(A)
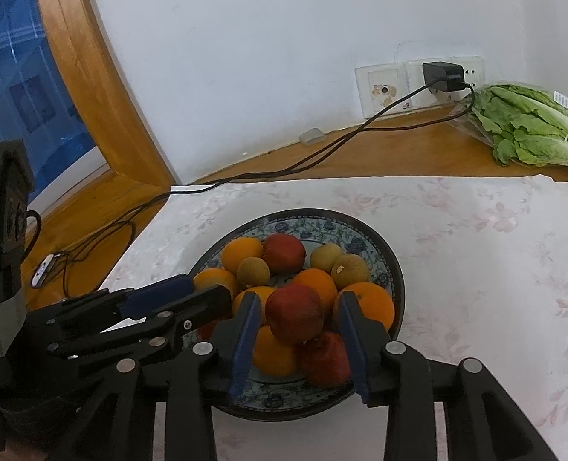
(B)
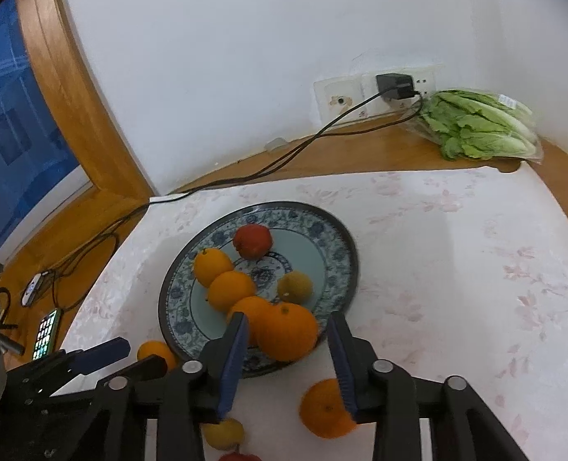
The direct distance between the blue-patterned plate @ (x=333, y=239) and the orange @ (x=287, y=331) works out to 10.0 cm.
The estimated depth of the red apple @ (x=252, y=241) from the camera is 21.2 cm.
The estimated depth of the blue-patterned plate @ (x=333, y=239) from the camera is 21.1 cm.
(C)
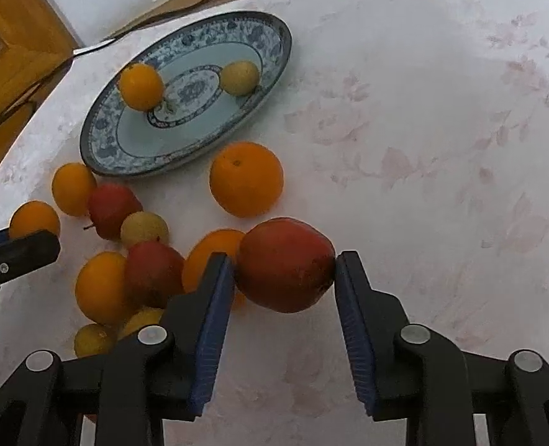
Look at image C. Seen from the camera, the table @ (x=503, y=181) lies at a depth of 14.5 cm.
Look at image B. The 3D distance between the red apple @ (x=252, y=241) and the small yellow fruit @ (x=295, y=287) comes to 6.0 cm.
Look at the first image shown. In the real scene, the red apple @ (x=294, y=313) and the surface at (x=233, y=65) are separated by 34.6 cm, point to point.
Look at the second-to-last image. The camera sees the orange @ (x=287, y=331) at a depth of 13.4 cm.
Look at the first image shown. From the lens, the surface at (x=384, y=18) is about 27.9 cm away.
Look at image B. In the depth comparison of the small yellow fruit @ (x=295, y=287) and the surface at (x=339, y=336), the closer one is the surface at (x=339, y=336).
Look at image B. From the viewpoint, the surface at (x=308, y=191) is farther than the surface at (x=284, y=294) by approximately 12.7 cm.
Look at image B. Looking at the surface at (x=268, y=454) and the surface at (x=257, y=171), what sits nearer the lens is the surface at (x=268, y=454).
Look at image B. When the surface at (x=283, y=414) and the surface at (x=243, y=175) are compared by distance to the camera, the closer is the surface at (x=283, y=414).
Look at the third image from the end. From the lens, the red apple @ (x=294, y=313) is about 12.0 cm away.
